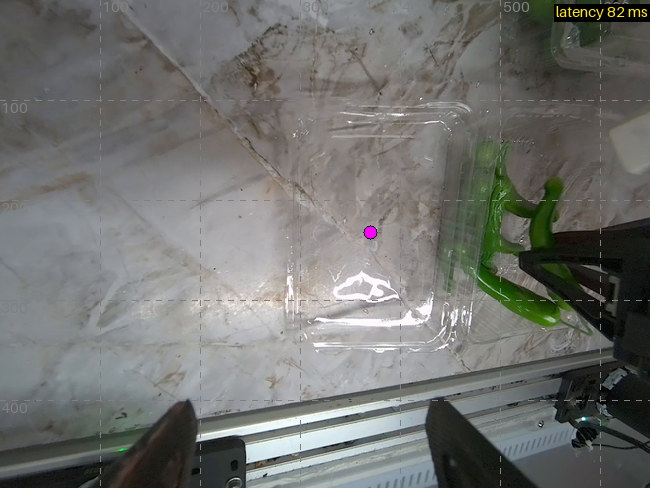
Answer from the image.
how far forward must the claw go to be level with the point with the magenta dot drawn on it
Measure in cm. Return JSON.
{"estimate_cm": 16.0}
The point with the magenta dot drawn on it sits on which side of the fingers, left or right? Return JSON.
{"estimate": "right"}
